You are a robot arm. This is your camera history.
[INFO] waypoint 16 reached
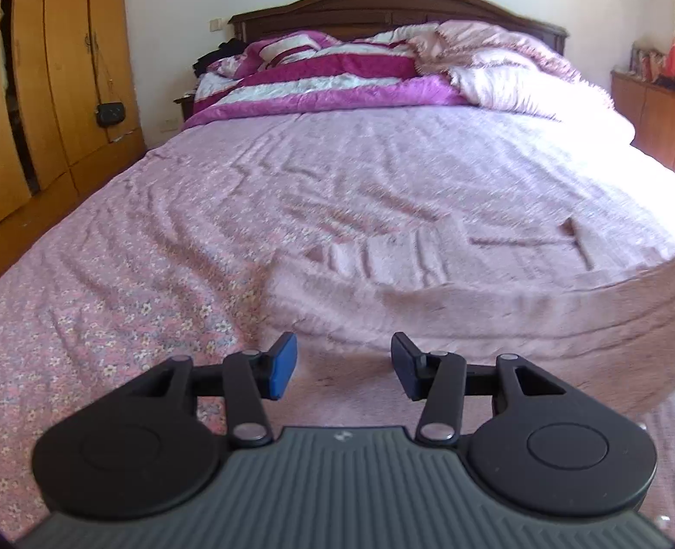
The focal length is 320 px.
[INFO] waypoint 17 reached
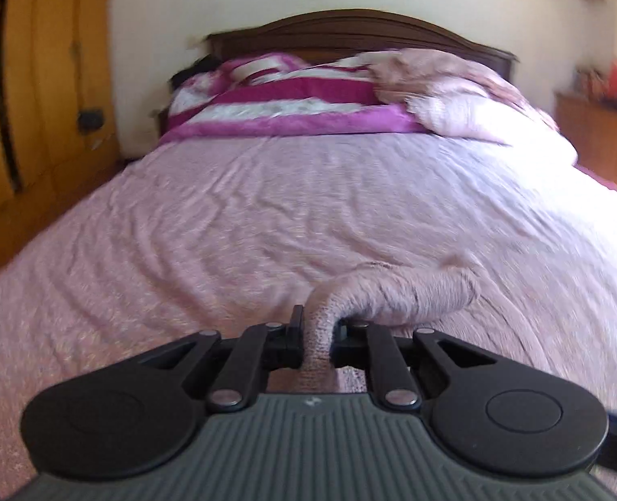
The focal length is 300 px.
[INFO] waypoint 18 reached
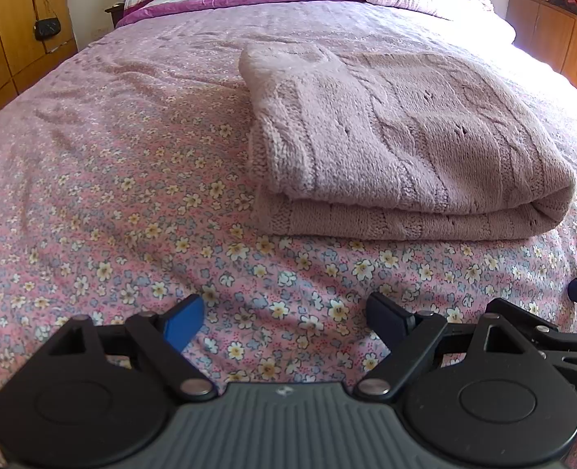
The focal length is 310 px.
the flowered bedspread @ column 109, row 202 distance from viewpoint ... 175mm
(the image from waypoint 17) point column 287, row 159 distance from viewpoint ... 781mm
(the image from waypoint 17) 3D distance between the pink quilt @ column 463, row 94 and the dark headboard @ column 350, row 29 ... 1015mm
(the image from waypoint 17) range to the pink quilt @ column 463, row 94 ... 982mm
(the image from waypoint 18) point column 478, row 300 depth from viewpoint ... 140mm
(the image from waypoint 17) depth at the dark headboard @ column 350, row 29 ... 1526mm
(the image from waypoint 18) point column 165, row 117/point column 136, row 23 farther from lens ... Point column 136, row 23
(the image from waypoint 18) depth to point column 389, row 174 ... 130mm
